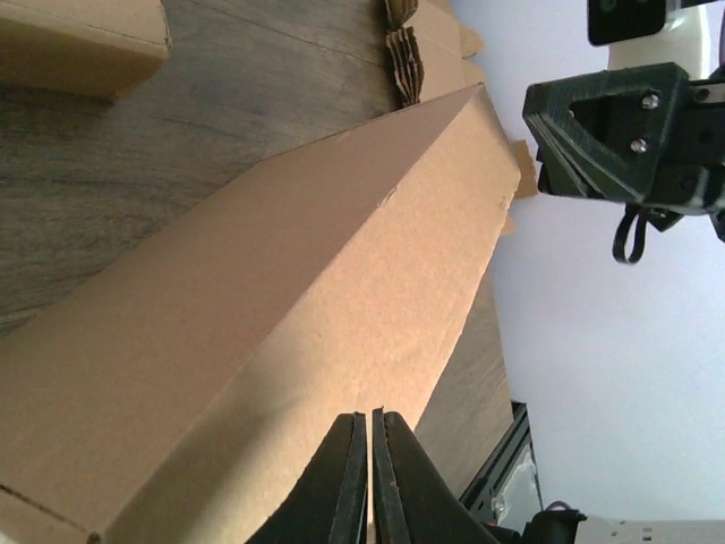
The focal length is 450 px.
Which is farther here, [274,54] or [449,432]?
[449,432]

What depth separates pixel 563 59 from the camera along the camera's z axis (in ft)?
2.184

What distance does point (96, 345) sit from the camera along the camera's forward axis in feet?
0.502

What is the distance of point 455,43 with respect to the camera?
2.090 ft

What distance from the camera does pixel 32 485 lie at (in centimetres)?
9.3

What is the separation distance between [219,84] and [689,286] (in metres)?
0.667

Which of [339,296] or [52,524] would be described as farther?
[339,296]

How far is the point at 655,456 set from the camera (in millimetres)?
698

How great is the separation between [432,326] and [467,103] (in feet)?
0.443

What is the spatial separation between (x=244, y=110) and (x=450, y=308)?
0.847ft

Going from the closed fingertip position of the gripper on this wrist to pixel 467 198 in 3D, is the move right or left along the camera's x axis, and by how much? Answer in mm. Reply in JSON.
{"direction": "right", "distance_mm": 44}

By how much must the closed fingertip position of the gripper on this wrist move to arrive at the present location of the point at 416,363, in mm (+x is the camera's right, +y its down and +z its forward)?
(15, -6, 49)

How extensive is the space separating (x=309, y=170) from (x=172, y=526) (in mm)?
203

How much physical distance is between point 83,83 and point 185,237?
9.7 centimetres

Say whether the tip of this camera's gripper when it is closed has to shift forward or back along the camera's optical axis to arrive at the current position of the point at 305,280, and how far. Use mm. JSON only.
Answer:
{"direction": "forward", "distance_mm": 33}

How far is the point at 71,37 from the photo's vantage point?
0.630ft

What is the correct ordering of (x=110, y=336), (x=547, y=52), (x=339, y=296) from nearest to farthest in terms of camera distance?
(x=339, y=296) < (x=110, y=336) < (x=547, y=52)

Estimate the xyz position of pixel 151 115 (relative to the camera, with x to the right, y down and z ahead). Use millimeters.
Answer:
(-137, -102, 279)

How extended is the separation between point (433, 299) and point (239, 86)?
0.879ft

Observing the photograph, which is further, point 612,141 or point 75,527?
point 612,141

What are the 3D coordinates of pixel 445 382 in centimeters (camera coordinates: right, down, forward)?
(9.9, 13.4, 55.9)

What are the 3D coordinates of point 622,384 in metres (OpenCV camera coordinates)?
(0.409, 0.174, 0.705)

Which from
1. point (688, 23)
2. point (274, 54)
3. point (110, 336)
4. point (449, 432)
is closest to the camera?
point (110, 336)

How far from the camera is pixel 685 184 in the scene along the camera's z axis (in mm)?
213

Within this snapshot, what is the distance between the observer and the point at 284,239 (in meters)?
0.168

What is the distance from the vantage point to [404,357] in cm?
14.1

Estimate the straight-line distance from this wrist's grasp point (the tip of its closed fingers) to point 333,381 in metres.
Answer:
0.026
